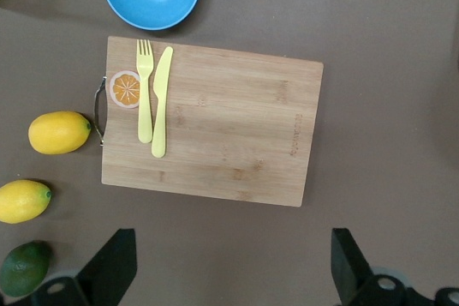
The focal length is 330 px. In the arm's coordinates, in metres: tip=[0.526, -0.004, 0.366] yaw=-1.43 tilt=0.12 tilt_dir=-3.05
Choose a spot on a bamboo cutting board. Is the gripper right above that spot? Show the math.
Bamboo cutting board: at (241, 108)
Going straight down, the gripper lands at: (249, 103)
Error right in the picture ≈ -0.012 m
Error up in the picture ≈ -0.007 m
Picture right, in the arm's axes = (cos(yaw), sin(yaw)) = (cos(-1.43), sin(-1.43)) = (0.140, -0.990)
Picture up, in the arm's axes = (-sin(yaw), cos(yaw)) = (0.990, 0.140)
Move = error right * picture right + error up * picture up = -0.012 * (0.140, -0.990) + (-0.007) * (0.990, 0.140) = (-0.009, 0.011) m
Target = tip + move = (0.526, -0.004) + (-0.009, 0.011) = (0.517, 0.007) m
Distance to move = sqrt((-0.009)^2 + 0.011^2) = 0.014 m
Lined up (within 0.02 m)? 0.014 < 0.02, so yes
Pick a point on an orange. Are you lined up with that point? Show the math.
Orange: at (124, 88)
Going straight down, the gripper lands at: (249, 103)
Error right in the picture ≈ -0.191 m
Error up in the picture ≈ 0.028 m
Picture right, in the arm's axes = (cos(yaw), sin(yaw)) = (cos(-1.43), sin(-1.43)) = (0.140, -0.990)
Picture up, in the arm's axes = (-sin(yaw), cos(yaw)) = (0.990, 0.140)
Move = error right * picture right + error up * picture up = -0.191 * (0.140, -0.990) + 0.028 * (0.990, 0.140) = (0.001, 0.193) m
Target = tip + move = (0.526, -0.004) + (0.001, 0.193) = (0.527, 0.189) m
Distance to move = sqrt(0.001^2 + 0.193^2) = 0.193 m
Lined up (within 0.02 m)? 0.193 >= 0.02, so no
